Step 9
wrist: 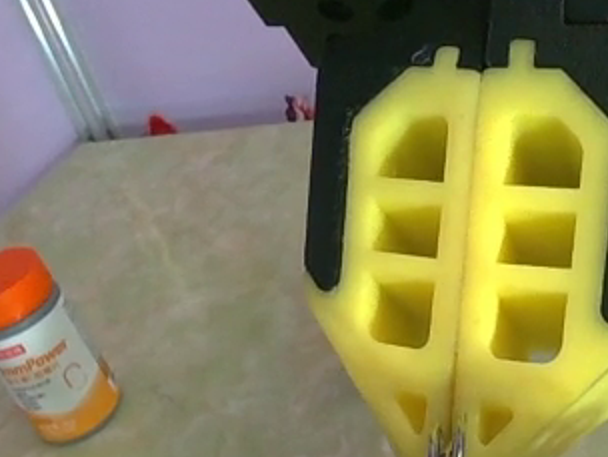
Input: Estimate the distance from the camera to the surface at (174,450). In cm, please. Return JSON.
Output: {"estimate_cm": 45.0}
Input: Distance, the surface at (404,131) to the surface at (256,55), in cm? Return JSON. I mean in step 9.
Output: {"estimate_cm": 73.0}
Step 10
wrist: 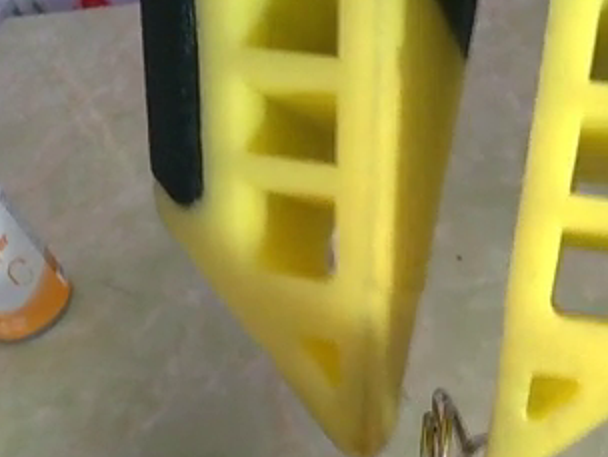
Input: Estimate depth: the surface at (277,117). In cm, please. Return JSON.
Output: {"estimate_cm": 9.0}
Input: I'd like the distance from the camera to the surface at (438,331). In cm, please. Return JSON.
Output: {"estimate_cm": 38.0}
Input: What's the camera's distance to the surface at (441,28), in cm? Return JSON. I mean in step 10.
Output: {"estimate_cm": 10.1}
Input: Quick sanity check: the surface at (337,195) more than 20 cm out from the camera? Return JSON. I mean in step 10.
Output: {"estimate": false}
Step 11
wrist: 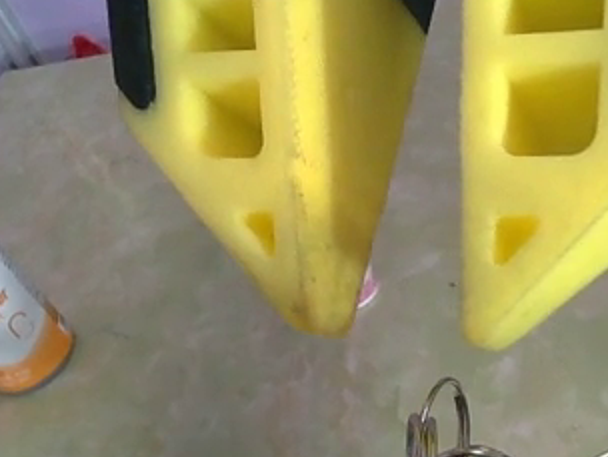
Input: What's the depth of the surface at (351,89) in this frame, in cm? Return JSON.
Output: {"estimate_cm": 11.2}
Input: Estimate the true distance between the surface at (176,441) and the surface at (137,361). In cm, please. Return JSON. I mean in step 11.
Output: {"estimate_cm": 6.9}
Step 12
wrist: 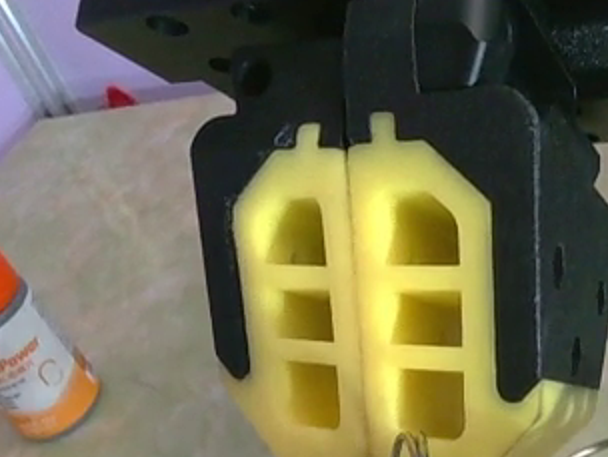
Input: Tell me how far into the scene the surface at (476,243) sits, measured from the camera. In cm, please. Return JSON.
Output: {"estimate_cm": 9.6}
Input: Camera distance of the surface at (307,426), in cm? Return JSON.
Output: {"estimate_cm": 11.5}
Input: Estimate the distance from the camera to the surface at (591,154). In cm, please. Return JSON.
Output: {"estimate_cm": 13.4}
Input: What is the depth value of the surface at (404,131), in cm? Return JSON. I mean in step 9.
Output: {"estimate_cm": 11.5}
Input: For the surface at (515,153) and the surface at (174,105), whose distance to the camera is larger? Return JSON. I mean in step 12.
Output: {"estimate": "surface at (174,105)"}
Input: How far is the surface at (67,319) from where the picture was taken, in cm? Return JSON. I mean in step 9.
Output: {"estimate_cm": 45.9}
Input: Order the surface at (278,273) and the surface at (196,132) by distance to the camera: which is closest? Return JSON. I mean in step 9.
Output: {"estimate": "surface at (278,273)"}
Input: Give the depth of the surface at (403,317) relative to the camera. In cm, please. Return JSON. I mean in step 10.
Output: {"estimate_cm": 9.6}
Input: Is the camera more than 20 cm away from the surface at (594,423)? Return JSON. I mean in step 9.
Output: {"estimate": false}
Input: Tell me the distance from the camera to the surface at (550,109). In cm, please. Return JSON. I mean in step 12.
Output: {"estimate_cm": 11.8}
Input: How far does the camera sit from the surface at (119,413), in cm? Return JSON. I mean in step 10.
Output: {"estimate_cm": 40.6}
